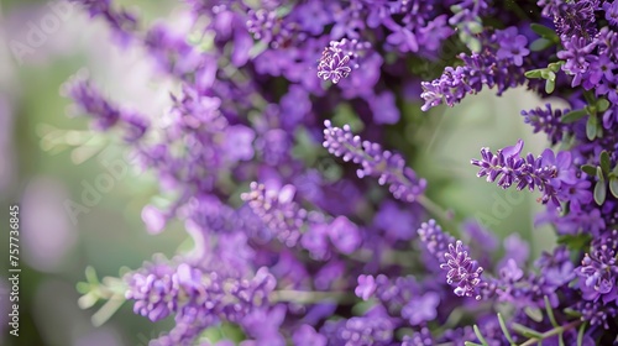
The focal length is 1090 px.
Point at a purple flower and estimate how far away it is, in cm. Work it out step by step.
Pixel: (195, 293)
Opposite edges: (126, 292), (267, 294)
Span in pixels = sqrt((267 - 126)**2 + (294 - 292)**2) = 141 px
Actual span ~ 5.8 cm
Depth = focal length * actual span / span in pixels = 1090 * 5.8 / 141 = 44.8 cm
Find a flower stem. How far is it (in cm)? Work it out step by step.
Pixel: (310, 297)
Opposite edges: (270, 297), (355, 297)
Span in pixels = 355 - 270 = 85 px
Actual span ~ 3.8 cm
Depth = focal length * actual span / span in pixels = 1090 * 3.8 / 85 = 48.7 cm
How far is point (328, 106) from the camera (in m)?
0.482
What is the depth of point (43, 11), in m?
0.547
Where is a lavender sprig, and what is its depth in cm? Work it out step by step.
Pixel: (375, 162)
Opposite edges: (324, 130), (422, 193)
Span in pixels = sqrt((422 - 324)**2 + (193 - 130)**2) = 117 px
Actual span ~ 4.6 cm
Depth = focal length * actual span / span in pixels = 1090 * 4.6 / 117 = 42.9 cm
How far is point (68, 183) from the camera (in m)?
0.547
